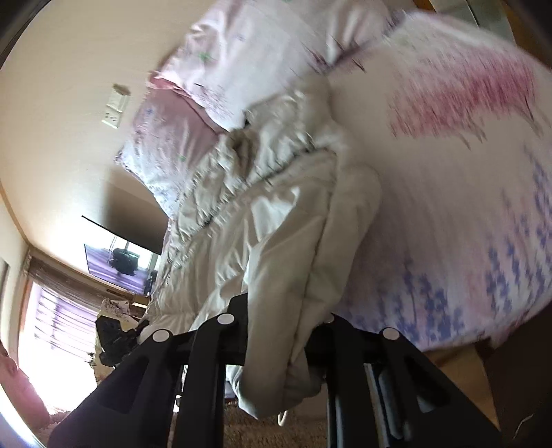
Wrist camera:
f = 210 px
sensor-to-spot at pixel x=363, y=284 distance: 15.7 cm
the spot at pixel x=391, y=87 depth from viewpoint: 21.1 cm
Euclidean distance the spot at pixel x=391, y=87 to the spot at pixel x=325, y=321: 29.3 cm
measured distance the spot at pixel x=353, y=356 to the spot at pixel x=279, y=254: 5.4 cm
